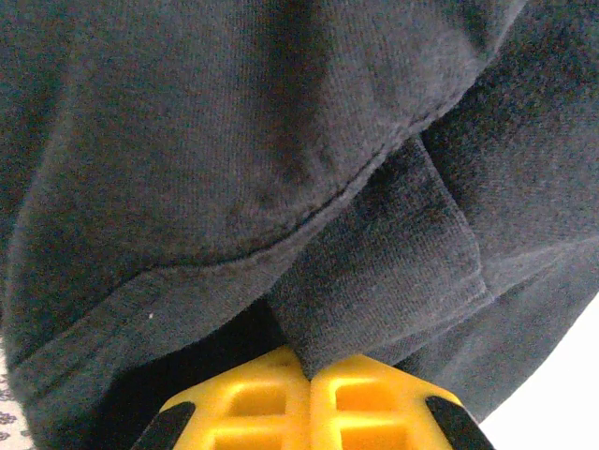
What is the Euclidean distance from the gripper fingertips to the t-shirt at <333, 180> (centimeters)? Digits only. 5.7
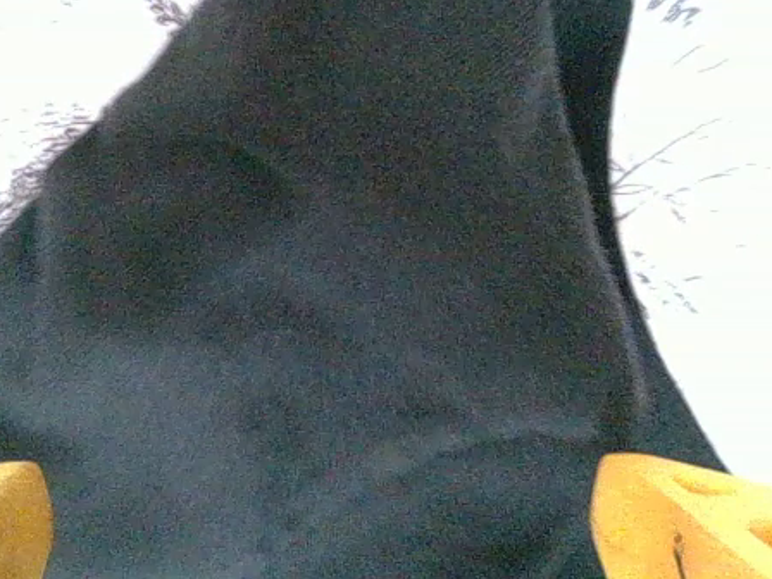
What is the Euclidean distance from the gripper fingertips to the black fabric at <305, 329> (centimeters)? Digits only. 4.2
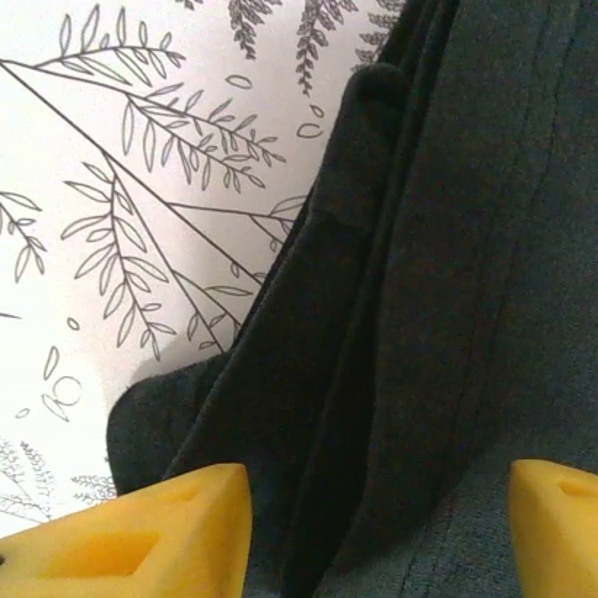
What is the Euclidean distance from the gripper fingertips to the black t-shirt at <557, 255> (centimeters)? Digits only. 6.4
